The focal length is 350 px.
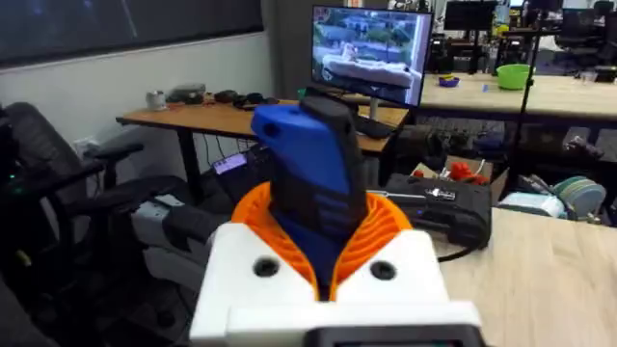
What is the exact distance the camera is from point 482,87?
235.7cm

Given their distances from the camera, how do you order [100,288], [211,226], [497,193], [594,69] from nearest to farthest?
[211,226]
[497,193]
[100,288]
[594,69]

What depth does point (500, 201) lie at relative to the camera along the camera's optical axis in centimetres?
91.5

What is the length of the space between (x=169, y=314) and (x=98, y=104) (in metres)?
1.313

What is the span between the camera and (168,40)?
2495mm

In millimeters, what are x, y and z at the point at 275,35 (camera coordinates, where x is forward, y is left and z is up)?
(3458, 369, 1308)

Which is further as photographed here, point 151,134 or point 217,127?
point 151,134

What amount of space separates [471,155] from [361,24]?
1.713m

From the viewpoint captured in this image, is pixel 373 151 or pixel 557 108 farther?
pixel 557 108

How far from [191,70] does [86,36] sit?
2.532 ft

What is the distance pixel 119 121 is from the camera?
2.076 meters

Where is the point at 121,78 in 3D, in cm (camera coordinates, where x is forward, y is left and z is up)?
(221.2, 119.9, 56.5)

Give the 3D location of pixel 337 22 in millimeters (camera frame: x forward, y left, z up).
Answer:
(1605, -114, 665)

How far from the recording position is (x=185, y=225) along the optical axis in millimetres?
469

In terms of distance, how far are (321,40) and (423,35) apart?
1.800ft

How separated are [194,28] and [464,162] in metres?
2.279

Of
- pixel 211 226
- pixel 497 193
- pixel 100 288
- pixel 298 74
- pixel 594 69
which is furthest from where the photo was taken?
pixel 298 74

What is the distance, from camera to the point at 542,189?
0.982 meters

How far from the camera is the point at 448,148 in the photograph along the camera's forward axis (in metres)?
2.818

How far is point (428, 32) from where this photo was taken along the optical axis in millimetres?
1317

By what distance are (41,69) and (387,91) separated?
5.799 ft

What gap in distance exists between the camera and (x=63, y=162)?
156.9cm

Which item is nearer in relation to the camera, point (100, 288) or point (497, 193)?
point (497, 193)
